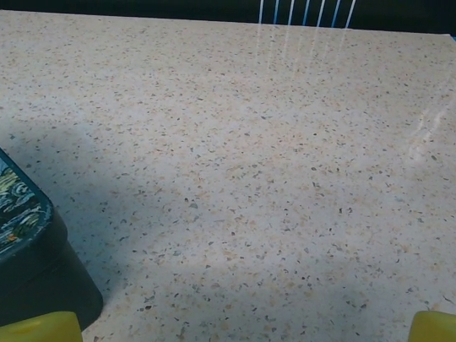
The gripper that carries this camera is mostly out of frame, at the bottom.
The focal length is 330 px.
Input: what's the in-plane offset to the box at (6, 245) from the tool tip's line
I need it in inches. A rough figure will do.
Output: 3 inches left, 1 inch up
